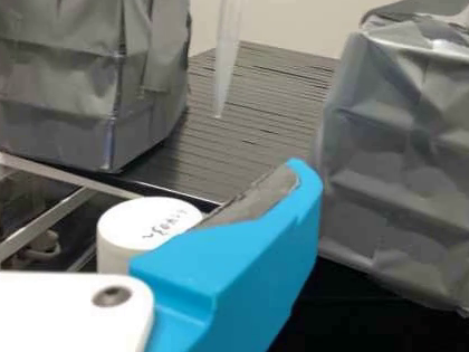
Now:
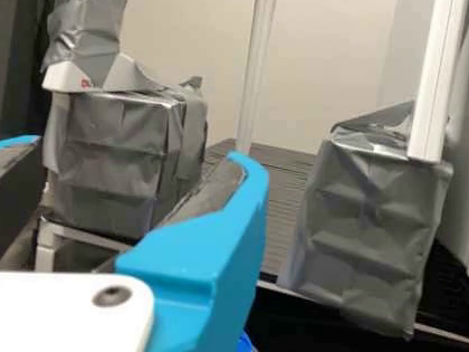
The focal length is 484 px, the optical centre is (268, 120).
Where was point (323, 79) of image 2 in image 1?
out of view
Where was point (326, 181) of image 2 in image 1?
[354, 97]
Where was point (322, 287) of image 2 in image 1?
[343, 246]
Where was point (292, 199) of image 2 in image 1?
[305, 114]
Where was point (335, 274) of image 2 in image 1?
[363, 229]
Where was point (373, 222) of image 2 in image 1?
[425, 160]
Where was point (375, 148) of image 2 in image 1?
[435, 45]
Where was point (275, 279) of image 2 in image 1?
hidden
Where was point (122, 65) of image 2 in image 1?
out of view
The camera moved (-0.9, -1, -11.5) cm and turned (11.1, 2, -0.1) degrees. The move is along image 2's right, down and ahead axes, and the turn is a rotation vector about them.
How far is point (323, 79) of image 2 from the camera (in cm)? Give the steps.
Same point in image 1: out of view, so can't triangulate
Depth by eye ≈ 90.2 cm
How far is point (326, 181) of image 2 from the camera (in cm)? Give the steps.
Same point in image 1: (354, 97)
Lens distortion: small
Without the rotation = (354, 97) rotated by (-11.1, -2, 0.1) degrees = (337, 191)
Parallax in x = 337 - 326 = 11 px
Pixels from centre = 337 - 268 = 69 px
Depth = (focal length * move right - pixels from centre * move ahead) / parallax = (484 * (-0.9) - 69 * (-11.5)) / 11 = (-435.6 - (-793.5)) / 11 = 357.9 / 11 = 32.5 cm
